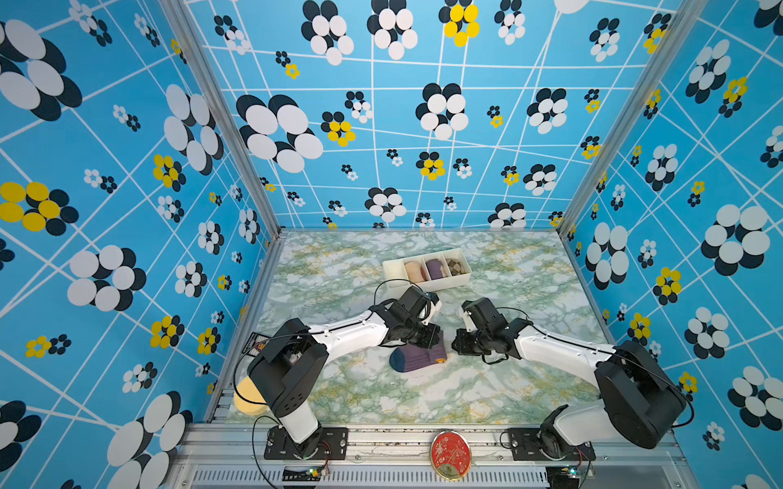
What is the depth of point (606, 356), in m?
0.48
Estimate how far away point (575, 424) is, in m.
0.59
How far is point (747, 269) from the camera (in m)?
0.60
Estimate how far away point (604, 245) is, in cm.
102.0
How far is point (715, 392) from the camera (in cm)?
66.6
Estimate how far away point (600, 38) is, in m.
0.76
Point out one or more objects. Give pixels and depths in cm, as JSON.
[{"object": "red round badge", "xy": [451, 455], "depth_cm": 70.5}, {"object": "brown patterned rolled sock", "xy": [454, 265], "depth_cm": 104.8}, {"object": "purple rolled sock", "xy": [434, 265], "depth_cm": 105.0}]
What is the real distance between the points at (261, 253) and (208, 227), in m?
0.33
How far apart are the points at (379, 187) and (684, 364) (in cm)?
101.0
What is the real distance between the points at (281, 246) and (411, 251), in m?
0.52
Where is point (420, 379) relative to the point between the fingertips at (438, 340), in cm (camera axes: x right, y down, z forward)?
-5.3, 11.1, -0.4
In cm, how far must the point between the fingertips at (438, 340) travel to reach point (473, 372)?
14.0
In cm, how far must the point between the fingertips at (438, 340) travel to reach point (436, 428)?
22.5
